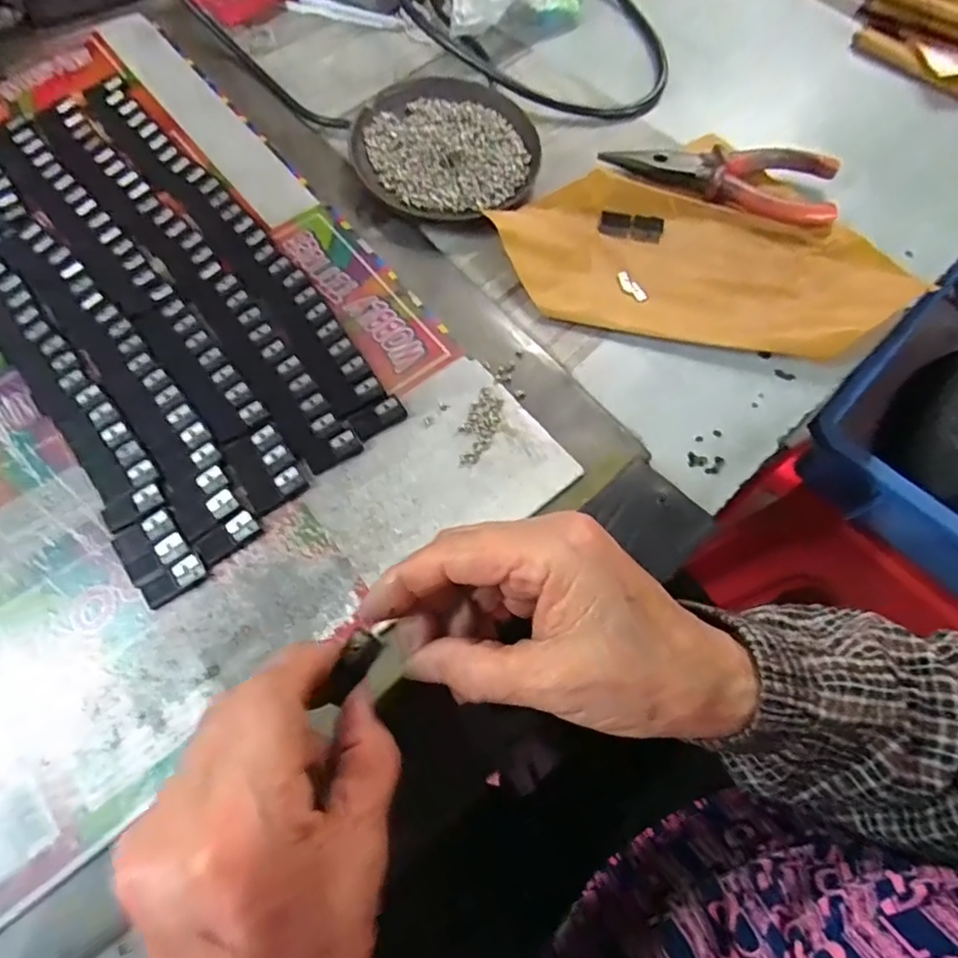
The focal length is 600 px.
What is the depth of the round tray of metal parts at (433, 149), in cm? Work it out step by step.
Opposite edges: (348, 149), (541, 149)
Physical size across the line of sight ≈ 11.9 cm
Apparent size = 541 - 348 = 193 px
Depth = focal length * physical size / apparent size = 600 * 11.9 / 193 = 37.0 cm
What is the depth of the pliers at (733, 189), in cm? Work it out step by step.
Opposite edges: (609, 151), (829, 179)
Physical size across the line of sight ≈ 13.7 cm
Apparent size = sqrt((829 - 609)^2 + (179 - 151)^2) = 222 px
Depth = focal length * physical size / apparent size = 600 * 13.7 / 222 = 37.0 cm
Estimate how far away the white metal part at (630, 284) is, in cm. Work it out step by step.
Opposite edges: (618, 273), (646, 301)
Physical size across the line of sight ≈ 2.3 cm
Apparent size = sqrt((646 - 618)^2 + (301 - 273)^2) = 40 px
Depth = focal length * physical size / apparent size = 600 * 2.3 / 40 = 34.5 cm
